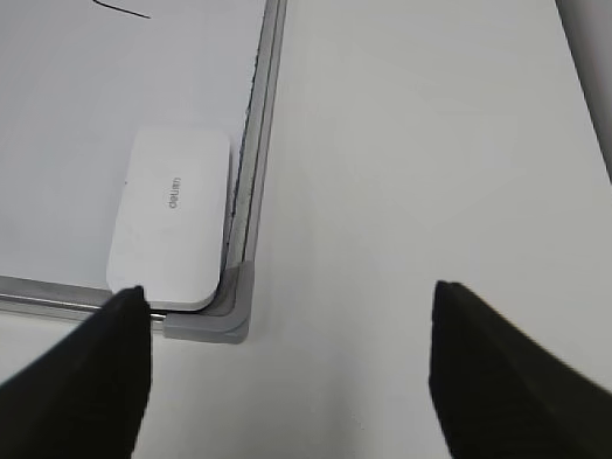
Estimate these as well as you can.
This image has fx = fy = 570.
Operator: What's the camera's distance to the surface at (336, 8), in cm?
Robot: 52.6
Operator: What's the camera's distance to the surface at (350, 424), in cm?
Robot: 32.8
Operator: What's the camera's distance to the surface at (4, 348), in cm?
Robot: 31.8
Operator: What's the camera's distance to the surface at (136, 262), in cm?
Robot: 32.5
Operator: What's the camera's distance to the surface at (122, 321), in cm?
Robot: 10.1
Operator: What's the camera's distance to the surface at (571, 99), in cm?
Robot: 50.7
Operator: Estimate depth: the surface at (297, 211). (Unit: cm)
Robot: 39.7
Operator: What's the length of the vector from the surface at (4, 348) to the surface at (571, 99), in cm?
Robot: 47.7
